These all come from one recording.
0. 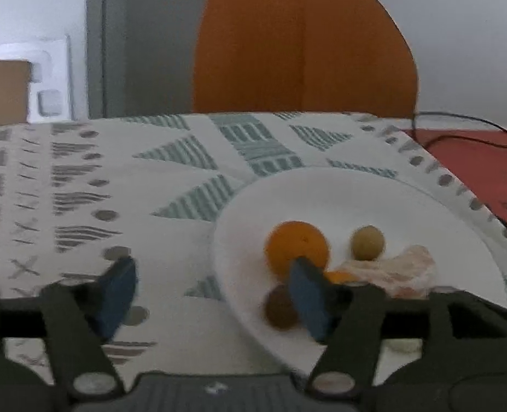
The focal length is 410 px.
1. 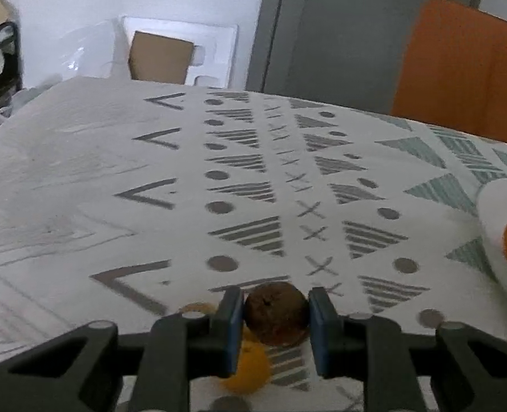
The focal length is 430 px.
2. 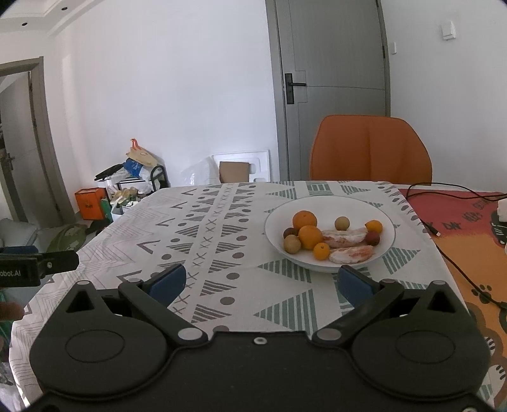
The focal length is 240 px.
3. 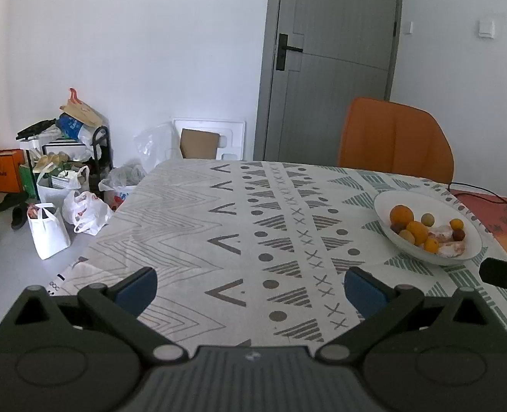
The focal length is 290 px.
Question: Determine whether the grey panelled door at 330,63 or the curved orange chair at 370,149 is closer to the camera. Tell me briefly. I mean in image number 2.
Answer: Pretty sure it's the curved orange chair.

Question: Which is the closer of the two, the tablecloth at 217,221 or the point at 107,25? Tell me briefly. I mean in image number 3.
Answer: That would be the tablecloth at 217,221.

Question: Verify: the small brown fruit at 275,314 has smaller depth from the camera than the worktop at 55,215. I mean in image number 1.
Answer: Yes.

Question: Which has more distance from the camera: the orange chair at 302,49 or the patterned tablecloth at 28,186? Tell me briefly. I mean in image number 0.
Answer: The orange chair is further away.

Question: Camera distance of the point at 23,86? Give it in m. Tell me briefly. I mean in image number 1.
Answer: Its depth is about 1.633 m.

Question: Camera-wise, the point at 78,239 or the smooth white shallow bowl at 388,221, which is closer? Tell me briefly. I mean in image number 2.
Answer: That's the smooth white shallow bowl at 388,221.

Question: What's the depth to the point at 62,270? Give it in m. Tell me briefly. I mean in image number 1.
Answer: It's 0.223 m away.

